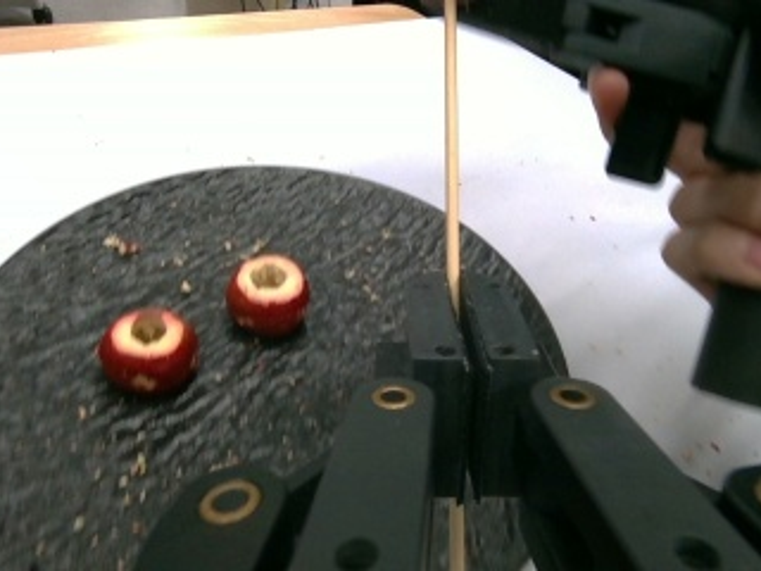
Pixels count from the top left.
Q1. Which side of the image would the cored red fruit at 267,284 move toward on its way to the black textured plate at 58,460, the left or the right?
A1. Left.

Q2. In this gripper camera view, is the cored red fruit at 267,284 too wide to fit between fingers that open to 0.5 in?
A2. Yes.

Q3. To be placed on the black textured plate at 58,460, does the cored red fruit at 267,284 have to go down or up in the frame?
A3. Down.

